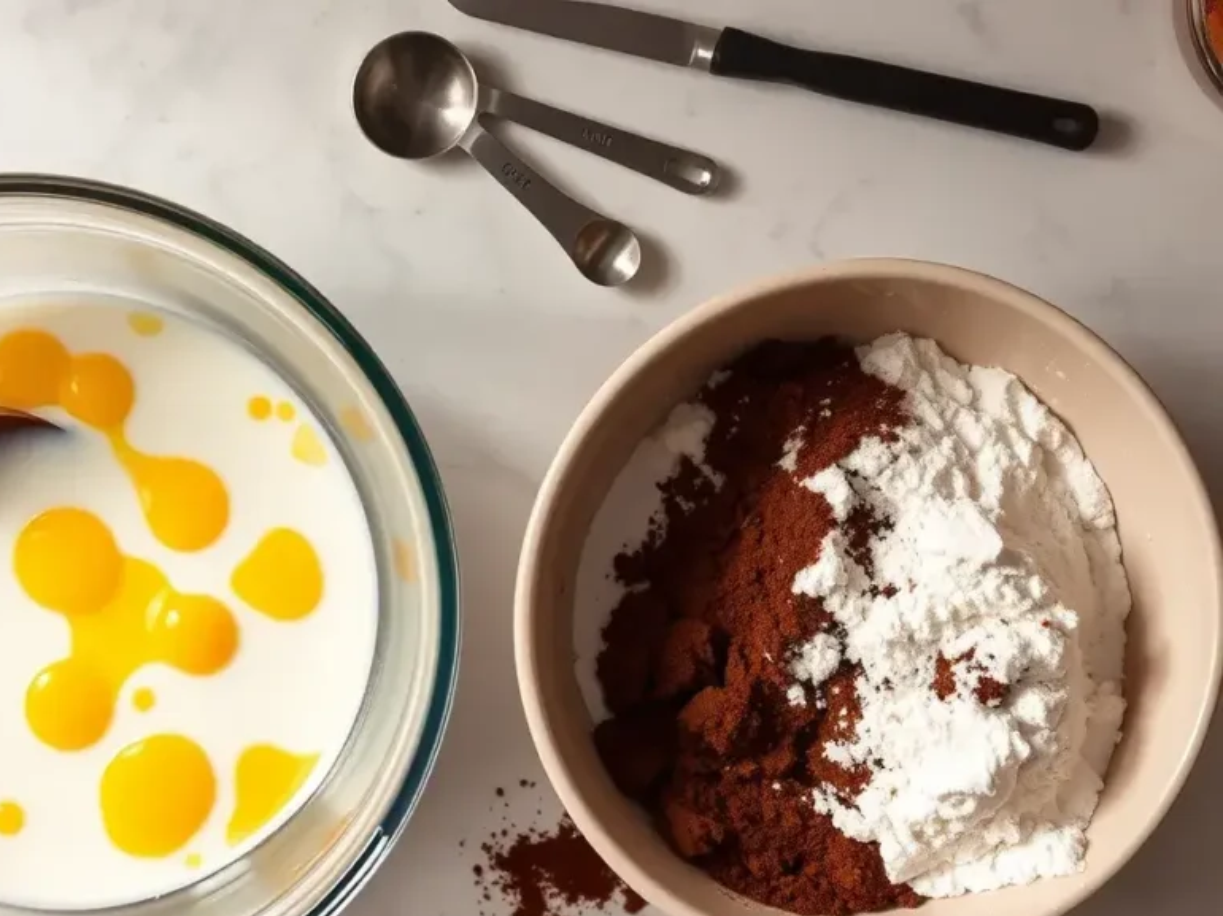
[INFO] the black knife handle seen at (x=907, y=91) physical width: 1.1 centimeters.
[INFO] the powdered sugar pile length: 12.6 centimeters.
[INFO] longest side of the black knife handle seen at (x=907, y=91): 10.2 centimeters.
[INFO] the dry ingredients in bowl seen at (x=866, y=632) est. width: 13.9 centimeters.
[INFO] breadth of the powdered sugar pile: 7.8 centimeters.
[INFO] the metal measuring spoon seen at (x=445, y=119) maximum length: 9.1 centimeters.
